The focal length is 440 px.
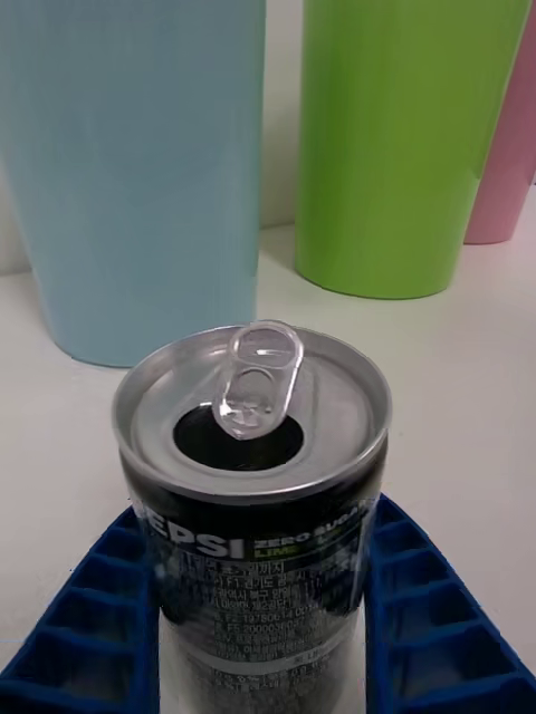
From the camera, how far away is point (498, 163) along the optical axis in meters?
0.431

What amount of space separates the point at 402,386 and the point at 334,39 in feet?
0.762

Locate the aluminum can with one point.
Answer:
(255, 407)

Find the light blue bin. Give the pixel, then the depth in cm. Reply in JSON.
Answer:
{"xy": [134, 169], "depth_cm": 20.6}

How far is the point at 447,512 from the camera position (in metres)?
0.181

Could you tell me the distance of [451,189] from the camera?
1.042 ft

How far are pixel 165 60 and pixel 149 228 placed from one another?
0.073m

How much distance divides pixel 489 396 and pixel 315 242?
0.617ft

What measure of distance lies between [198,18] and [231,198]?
80 mm

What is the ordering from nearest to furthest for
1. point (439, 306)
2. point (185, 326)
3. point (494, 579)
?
1. point (494, 579)
2. point (185, 326)
3. point (439, 306)

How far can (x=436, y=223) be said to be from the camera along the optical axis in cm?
32.8

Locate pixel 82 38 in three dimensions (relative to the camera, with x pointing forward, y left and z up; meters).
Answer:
(0.175, 0.074, 0.129)

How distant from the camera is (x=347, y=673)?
13.0 centimetres

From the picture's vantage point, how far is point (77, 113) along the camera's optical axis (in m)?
0.191

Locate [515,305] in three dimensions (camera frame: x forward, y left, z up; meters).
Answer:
(0.354, -0.202, 0.044)

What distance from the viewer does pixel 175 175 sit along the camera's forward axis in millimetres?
213

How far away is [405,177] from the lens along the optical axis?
1.009 feet

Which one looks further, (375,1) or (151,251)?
(375,1)

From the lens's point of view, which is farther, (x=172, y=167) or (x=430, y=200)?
(x=430, y=200)
